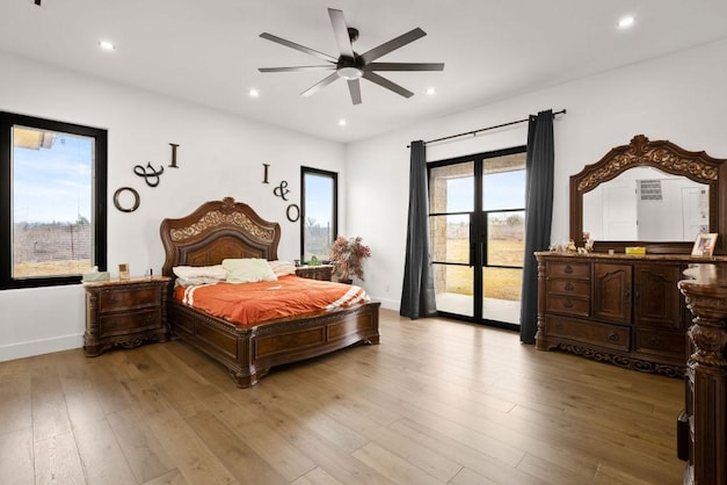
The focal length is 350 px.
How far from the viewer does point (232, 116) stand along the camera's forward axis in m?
5.25

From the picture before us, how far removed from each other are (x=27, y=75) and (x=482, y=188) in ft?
18.1

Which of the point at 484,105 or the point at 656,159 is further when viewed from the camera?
the point at 484,105

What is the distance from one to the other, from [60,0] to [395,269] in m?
5.03

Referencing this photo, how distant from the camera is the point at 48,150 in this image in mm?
3882

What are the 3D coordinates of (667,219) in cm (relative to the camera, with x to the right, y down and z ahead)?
(308, -23, 356)

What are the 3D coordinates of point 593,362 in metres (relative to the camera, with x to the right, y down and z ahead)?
(2.33, 1.22, 3.56)

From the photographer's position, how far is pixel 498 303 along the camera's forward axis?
494 cm

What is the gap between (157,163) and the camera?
4.53 metres

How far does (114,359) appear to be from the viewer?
3.60 meters

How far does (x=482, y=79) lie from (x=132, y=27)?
358cm

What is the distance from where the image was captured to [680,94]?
3470 millimetres

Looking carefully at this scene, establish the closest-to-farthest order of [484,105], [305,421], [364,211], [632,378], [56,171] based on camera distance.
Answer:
1. [305,421]
2. [632,378]
3. [56,171]
4. [484,105]
5. [364,211]

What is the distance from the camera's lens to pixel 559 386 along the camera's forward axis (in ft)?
9.74

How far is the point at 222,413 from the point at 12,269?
119 inches

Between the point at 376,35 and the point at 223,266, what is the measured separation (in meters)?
3.36

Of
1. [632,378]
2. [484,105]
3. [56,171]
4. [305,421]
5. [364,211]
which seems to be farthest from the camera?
[364,211]

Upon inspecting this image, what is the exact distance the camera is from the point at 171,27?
3.09m

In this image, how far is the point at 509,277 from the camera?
4.80 metres

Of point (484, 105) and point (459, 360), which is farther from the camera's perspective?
point (484, 105)

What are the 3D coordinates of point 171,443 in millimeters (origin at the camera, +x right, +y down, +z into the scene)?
(-1166, 1219, 2127)

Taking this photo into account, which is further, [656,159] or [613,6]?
[656,159]

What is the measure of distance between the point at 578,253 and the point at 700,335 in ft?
9.01
